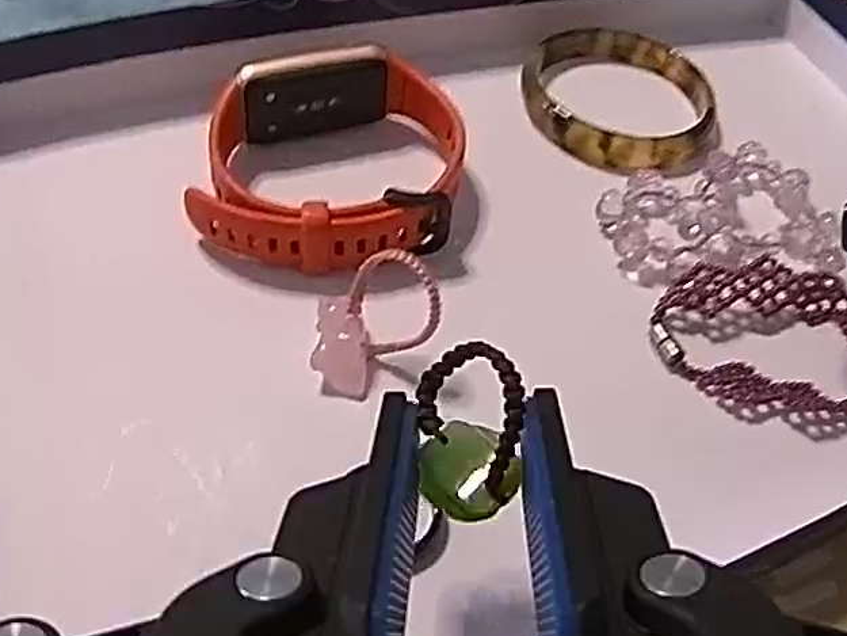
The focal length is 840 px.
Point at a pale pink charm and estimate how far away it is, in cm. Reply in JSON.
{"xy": [346, 350], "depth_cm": 17.5}
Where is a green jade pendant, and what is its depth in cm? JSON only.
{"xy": [458, 454], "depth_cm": 12.2}
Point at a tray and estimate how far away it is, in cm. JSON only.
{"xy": [105, 411], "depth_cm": 16.3}
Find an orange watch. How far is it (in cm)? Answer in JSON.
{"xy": [346, 87], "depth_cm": 22.2}
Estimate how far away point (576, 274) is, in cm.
20.6
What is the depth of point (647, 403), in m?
0.181
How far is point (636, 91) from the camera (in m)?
0.265
